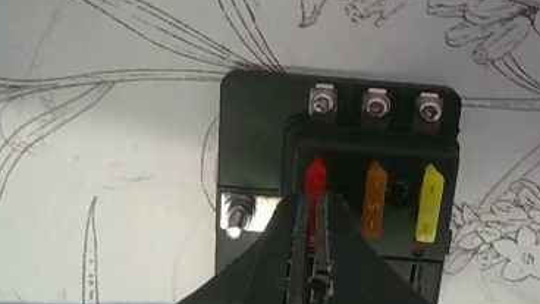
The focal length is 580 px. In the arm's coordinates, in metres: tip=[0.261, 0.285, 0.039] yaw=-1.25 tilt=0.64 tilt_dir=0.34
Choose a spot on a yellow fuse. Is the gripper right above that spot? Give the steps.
Yellow fuse: at (433, 185)
Spot straight below the gripper: (302, 171)
Gap right in the picture ≈ 0.037 m
Gap up in the picture ≈ 0.003 m
Picture right, in the arm's axes = (cos(yaw), sin(yaw)) = (cos(-1.25), sin(-1.25)) = (0.315, -0.949)
Picture up, in the arm's axes = (-sin(yaw), cos(yaw)) = (0.949, 0.315)
Move = gap right · picture right + gap up · picture up = 0.037 · (0.315, -0.949) + 0.003 · (0.949, 0.315) = (0.015, -0.034) m
Target = tip + move = (0.261, 0.285) + (0.015, -0.034) = (0.276, 0.251) m
Length of the move = √(0.015² + (-0.034)²) = 0.037 m
Lined up (within 0.02 m)? 0.037 ≥ 0.02, so no
